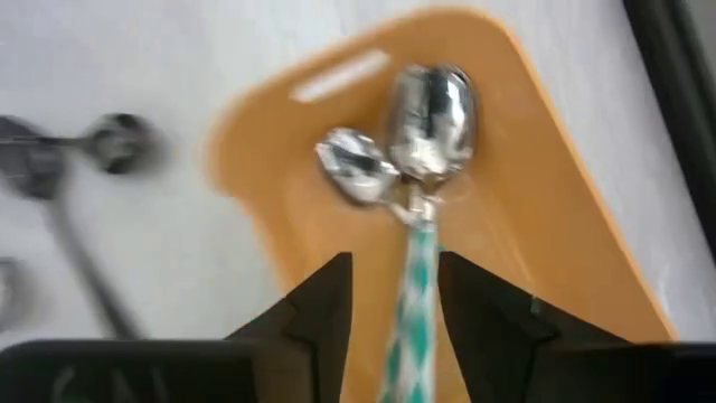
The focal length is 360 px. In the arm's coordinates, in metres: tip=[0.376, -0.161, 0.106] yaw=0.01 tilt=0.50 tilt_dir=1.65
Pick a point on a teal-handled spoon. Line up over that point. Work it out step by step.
Teal-handled spoon: at (431, 112)
Spot straight below the gripper: (385, 259)
Offset right in the image ≈ 0.023 m
Offset up in the image ≈ 0.072 m
Image right, in the arm's axes = (cos(yaw), sin(yaw)) = (cos(0.01), sin(0.01)) = (1.000, 0.010)
Image up, in the arm's axes = (-sin(yaw), cos(yaw)) = (-0.010, 1.000)
Move = offset right × image right + offset up × image up = 0.023 × (1.000, 0.010) + 0.072 × (-0.010, 1.000) = (0.022, 0.072) m
Goal = tip + move = (0.376, -0.161) + (0.022, 0.072) = (0.398, -0.089) m
Length of the move = √(0.022² + 0.072²) = 0.075 m
Lined up before the move (within 0.02 m)? 0.075 ≥ 0.02, so no
